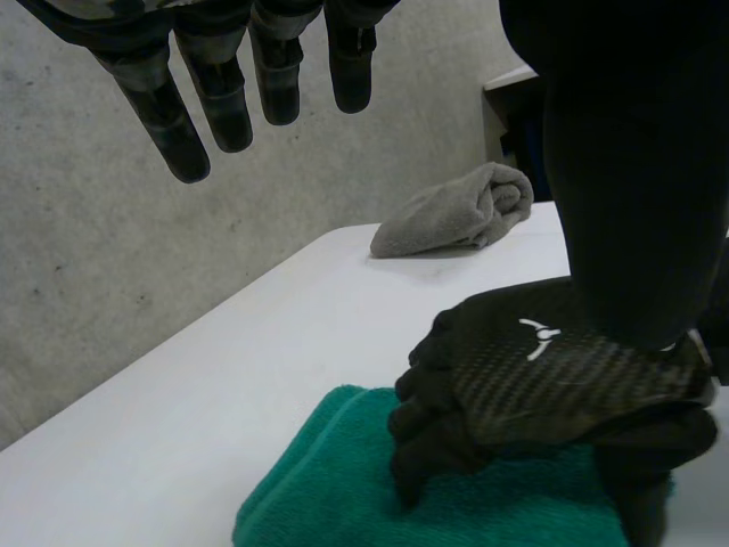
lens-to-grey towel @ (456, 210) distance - 58.4 cm
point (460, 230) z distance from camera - 57.6 cm
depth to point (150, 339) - 68.4 cm
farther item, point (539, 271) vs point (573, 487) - point (539, 271)
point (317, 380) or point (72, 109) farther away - point (72, 109)
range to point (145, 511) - 35.4 cm
